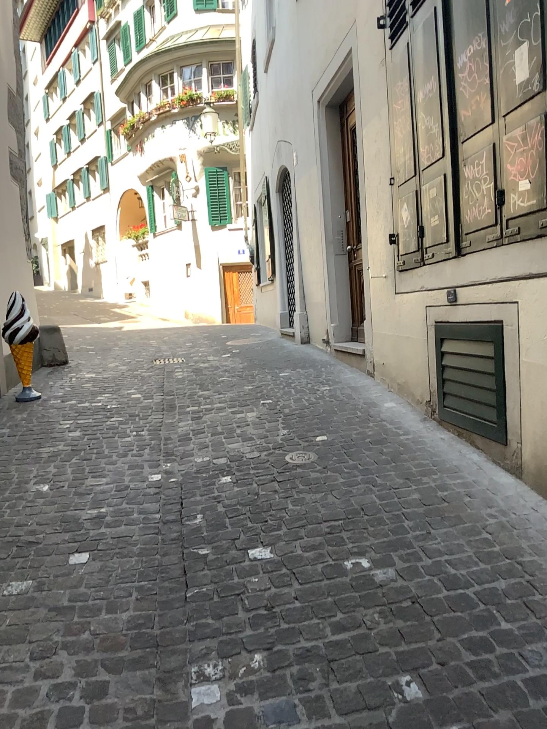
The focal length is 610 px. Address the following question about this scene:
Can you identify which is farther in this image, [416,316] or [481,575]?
[416,316]

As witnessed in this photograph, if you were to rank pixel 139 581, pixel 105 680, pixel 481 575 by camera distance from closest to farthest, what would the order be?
pixel 105 680, pixel 481 575, pixel 139 581

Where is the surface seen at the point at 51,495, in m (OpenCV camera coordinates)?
(-1.19, 0.71, 3.25)

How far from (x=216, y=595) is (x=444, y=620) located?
2.70ft

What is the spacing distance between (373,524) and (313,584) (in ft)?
1.66

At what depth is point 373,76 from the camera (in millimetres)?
4738

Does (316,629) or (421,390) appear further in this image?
(421,390)

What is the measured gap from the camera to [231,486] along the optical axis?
325 cm

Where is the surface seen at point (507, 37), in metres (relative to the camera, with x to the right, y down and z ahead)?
(1.04, -1.45, 2.72)

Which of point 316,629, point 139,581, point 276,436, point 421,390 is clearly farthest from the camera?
point 421,390

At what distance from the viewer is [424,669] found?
1.80 metres

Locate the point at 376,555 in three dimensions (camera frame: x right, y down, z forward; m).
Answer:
(0.41, 0.77, 2.44)

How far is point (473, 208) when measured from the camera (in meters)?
3.19

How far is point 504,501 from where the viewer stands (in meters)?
2.80

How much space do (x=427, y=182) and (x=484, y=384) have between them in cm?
136

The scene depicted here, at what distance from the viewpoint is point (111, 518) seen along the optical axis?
2.95 meters

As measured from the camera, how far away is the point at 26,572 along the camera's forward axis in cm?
249

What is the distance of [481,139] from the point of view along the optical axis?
119 inches

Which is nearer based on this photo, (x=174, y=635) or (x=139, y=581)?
(x=174, y=635)

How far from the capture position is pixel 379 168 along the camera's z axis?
189 inches

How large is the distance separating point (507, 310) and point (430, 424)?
1247 millimetres

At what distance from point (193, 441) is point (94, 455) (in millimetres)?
636

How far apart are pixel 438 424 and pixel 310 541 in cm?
171
